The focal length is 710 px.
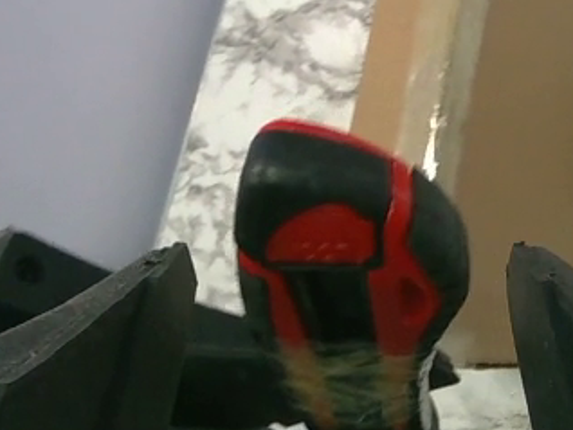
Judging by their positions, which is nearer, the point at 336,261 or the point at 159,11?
the point at 336,261

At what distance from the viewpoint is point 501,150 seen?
36.2cm

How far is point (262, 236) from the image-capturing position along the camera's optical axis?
10.9 cm

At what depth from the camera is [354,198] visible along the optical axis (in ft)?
0.337

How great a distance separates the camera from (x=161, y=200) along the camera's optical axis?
88.0cm

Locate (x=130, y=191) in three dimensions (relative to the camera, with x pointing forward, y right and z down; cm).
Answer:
(85.3, -18.0, -2.8)

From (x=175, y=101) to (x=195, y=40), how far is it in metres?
0.078

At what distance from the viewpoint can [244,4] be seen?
783 millimetres

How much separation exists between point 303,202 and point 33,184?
73.0 centimetres

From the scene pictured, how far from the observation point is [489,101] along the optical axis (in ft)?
1.140

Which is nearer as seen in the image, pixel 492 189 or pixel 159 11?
pixel 492 189

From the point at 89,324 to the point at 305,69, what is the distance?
60.0 cm

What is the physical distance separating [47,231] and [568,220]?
0.572m

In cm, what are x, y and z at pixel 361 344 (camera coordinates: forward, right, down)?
(13.2, 1.4, 2.4)

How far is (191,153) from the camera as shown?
0.803 m

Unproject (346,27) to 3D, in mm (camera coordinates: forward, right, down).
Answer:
(653, 56, -176)

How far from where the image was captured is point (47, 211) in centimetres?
79.7

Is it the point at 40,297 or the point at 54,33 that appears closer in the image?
the point at 40,297

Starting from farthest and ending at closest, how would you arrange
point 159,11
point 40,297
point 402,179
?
point 159,11
point 40,297
point 402,179

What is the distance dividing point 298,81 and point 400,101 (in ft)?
1.179

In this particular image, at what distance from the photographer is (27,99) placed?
0.761m

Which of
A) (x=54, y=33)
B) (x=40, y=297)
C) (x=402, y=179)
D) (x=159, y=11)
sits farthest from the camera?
(x=159, y=11)
